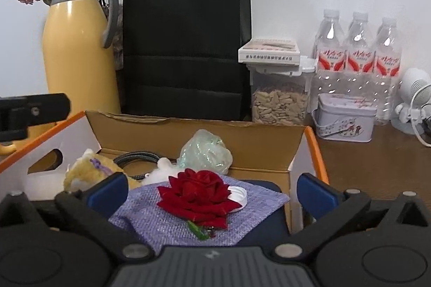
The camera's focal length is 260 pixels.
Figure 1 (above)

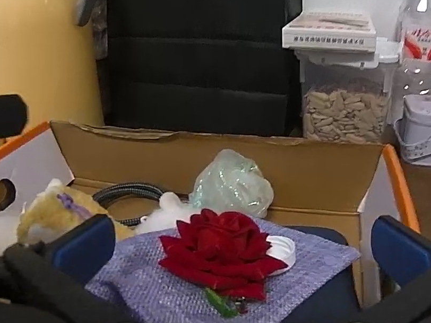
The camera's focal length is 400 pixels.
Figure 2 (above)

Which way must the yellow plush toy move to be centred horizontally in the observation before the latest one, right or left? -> right
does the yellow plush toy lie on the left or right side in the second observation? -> left
